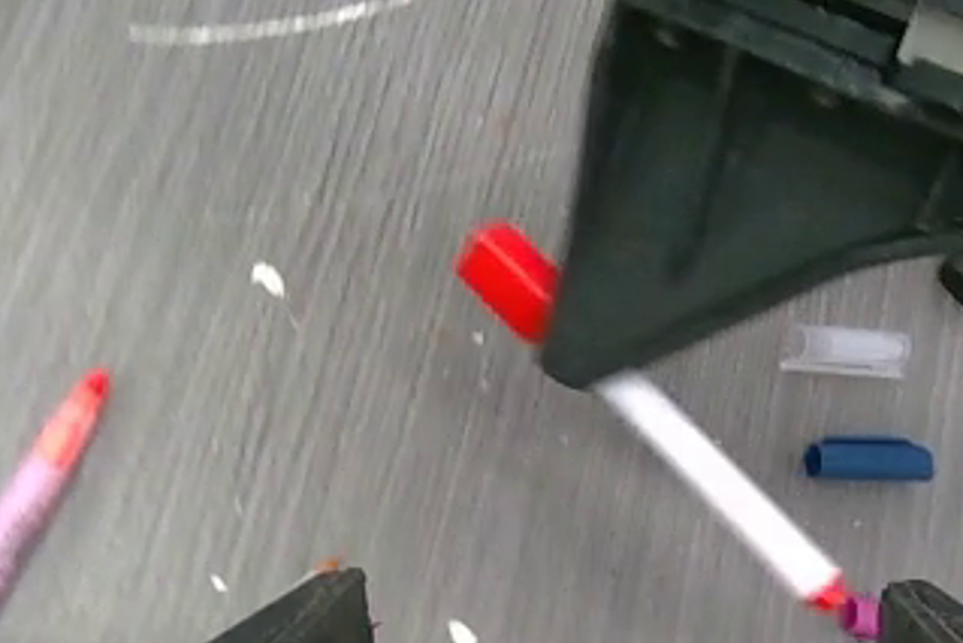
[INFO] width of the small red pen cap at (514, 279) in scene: 16 mm
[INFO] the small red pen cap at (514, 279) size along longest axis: 23 mm
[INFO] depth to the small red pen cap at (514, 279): 243 mm
